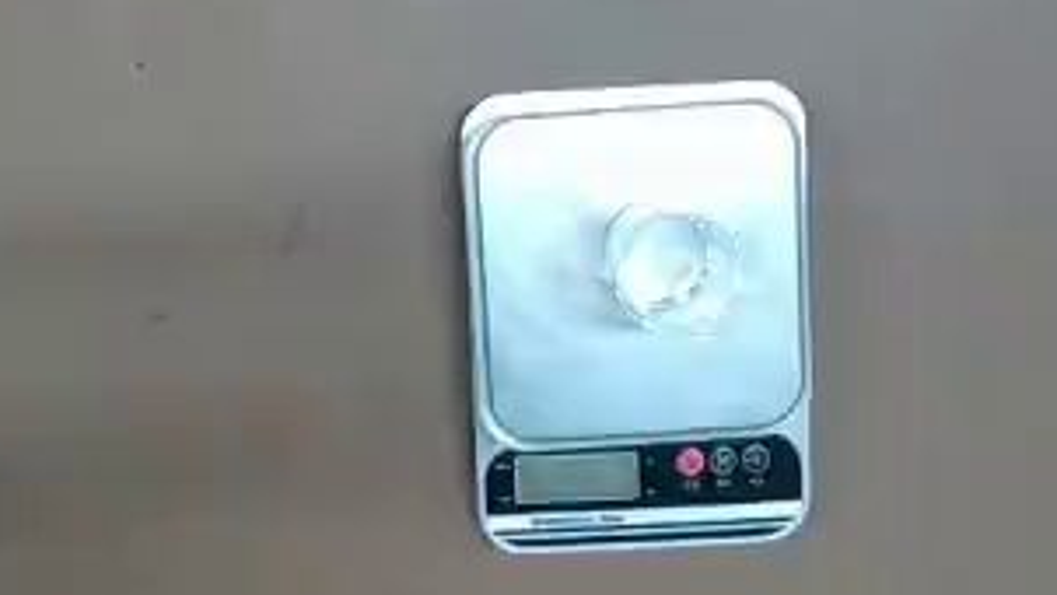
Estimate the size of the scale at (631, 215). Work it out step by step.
Real size ~ 20.1 cm
Edge pixels: (631, 90), (650, 548)
Apparent size = sqrt((650 - 631)**2 + (548 - 90)**2) = 458 px
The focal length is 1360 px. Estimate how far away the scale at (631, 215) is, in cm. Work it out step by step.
Distance = focal length * real size / apparent size = 1360 * 20.1 / 458 = 59.7 cm
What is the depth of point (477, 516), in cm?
61.6
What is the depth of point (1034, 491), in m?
0.611
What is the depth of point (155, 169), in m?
0.598
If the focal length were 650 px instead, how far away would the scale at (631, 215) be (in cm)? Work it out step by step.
Distance = focal length * real size / apparent size = 650 * 20.1 / 458 = 28.5 cm
